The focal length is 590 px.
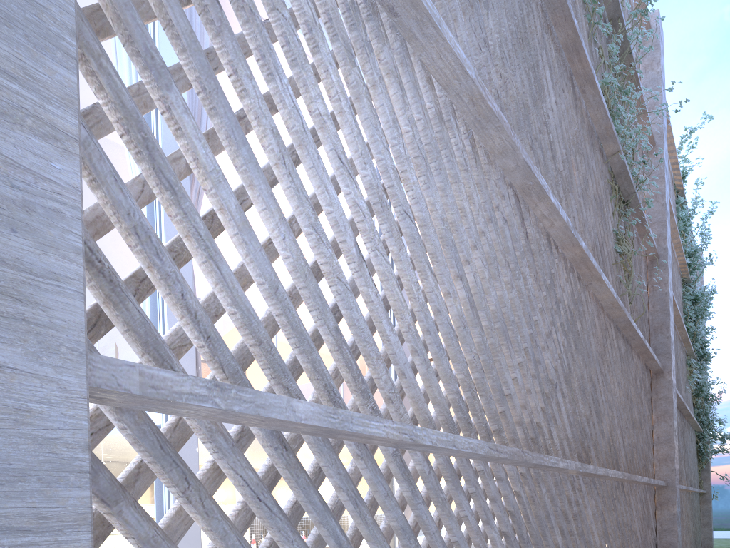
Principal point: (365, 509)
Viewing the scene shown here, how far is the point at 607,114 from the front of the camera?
254cm

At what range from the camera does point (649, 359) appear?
3.67m

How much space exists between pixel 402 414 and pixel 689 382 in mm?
7114

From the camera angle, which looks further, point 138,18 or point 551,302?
point 551,302

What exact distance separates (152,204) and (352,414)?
2.69 meters

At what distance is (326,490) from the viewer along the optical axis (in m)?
4.93

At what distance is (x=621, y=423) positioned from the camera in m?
3.14

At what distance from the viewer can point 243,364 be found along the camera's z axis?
0.84 metres

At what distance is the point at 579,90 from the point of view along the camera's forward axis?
239 centimetres

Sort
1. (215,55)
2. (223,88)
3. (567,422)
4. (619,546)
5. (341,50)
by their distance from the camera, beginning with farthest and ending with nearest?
(223,88), (619,546), (567,422), (341,50), (215,55)

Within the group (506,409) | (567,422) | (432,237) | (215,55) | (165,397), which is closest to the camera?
(165,397)

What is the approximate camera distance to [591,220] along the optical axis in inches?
104

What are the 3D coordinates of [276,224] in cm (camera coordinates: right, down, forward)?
(-13, -40, 83)

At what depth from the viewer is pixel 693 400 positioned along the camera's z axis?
733 centimetres

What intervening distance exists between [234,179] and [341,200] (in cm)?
101

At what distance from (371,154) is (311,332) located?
0.44m

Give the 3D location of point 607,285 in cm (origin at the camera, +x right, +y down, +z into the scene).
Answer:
(100, -92, 242)

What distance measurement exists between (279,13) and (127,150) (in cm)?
286

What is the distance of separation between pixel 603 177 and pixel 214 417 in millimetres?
2972

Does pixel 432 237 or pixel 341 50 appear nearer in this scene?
pixel 341 50

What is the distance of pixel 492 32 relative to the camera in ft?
5.24

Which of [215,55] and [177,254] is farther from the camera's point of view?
[215,55]

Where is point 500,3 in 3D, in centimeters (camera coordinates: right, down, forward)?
(39, -144, 167)
